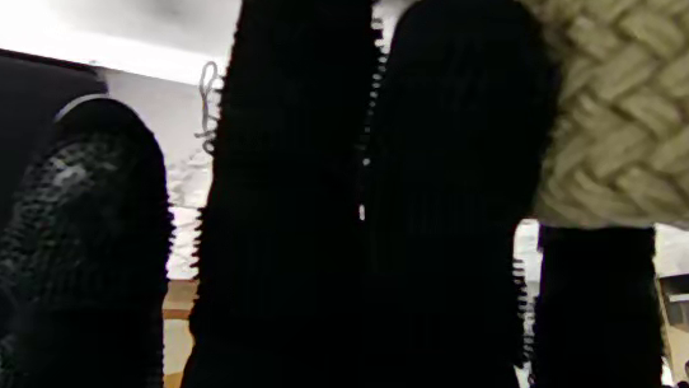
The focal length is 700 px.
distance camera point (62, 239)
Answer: approximately 0.090 m
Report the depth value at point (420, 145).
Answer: approximately 0.073 m
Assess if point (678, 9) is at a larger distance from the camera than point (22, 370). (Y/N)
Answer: N
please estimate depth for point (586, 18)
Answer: approximately 0.075 m
